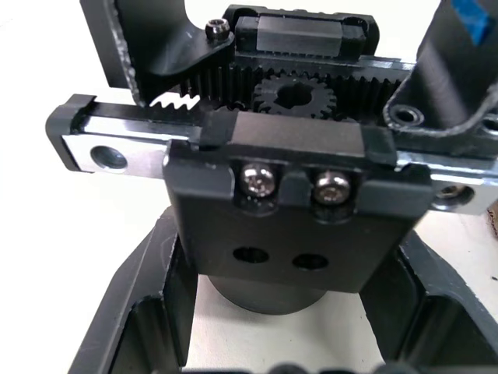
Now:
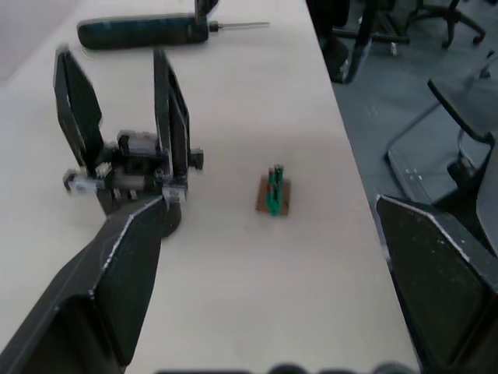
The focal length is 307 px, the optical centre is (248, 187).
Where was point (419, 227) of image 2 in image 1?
on the gripper
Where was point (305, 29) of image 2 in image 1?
out of view
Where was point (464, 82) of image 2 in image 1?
out of view
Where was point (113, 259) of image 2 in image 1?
on the gripper
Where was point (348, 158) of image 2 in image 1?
out of view
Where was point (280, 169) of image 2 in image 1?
out of view
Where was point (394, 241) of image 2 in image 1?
on the gripper
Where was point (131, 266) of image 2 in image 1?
on the gripper
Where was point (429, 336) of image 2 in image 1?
on the gripper
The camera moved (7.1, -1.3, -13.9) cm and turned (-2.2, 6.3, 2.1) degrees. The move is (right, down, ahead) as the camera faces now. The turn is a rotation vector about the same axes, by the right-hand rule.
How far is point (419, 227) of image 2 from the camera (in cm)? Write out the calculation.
In image 1: it moves with the camera, so can't triangulate
Estimated depth ~ 7.8 cm
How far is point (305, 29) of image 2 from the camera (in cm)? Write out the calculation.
In image 1: out of view, so can't triangulate
Estimated depth ~ 50.5 cm
